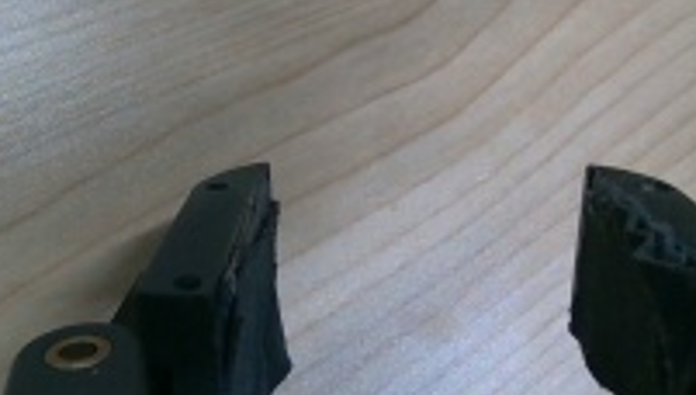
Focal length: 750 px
Is point <67, 382> or point <70, 150> the nearer one?
Options: point <70, 150> | point <67, 382>
Answer: point <67, 382>
Please tell me the depth of point <503, 244> as seen from the camera.
Options: 0.304 m | 0.141 m
Answer: 0.141 m
What's the depth of point <541, 181> in this frame?
Options: 0.145 m | 0.071 m
Answer: 0.145 m
Between point <635, 12> and point <285, 116>, which is at greater depth?
Options: point <285, 116> | point <635, 12>
Answer: point <635, 12>
Looking at this photo, what's the depth of point <285, 247>?
Options: 0.122 m | 0.252 m
Answer: 0.122 m
